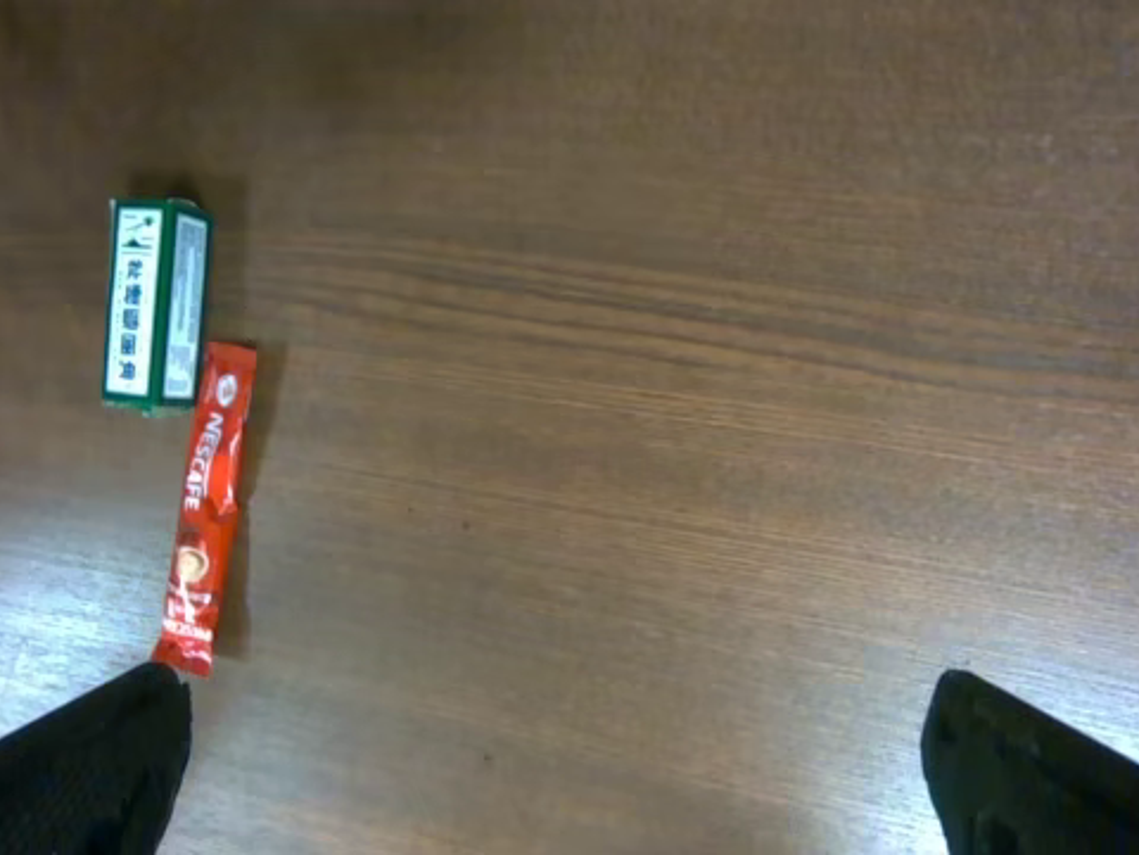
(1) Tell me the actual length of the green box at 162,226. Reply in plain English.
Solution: That's around 93 millimeters.
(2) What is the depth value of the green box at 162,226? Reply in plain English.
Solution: About 341 millimeters.
